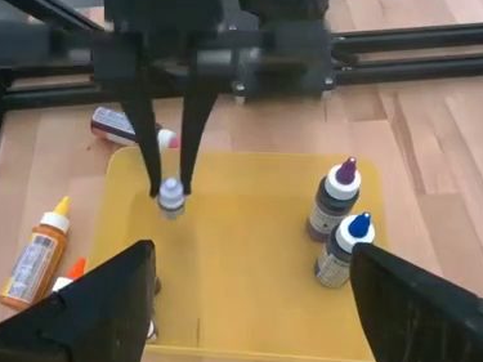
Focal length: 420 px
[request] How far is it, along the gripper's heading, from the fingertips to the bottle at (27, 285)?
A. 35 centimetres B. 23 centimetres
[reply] B
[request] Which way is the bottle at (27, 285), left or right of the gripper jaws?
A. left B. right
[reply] A
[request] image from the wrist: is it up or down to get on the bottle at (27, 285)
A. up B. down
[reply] B
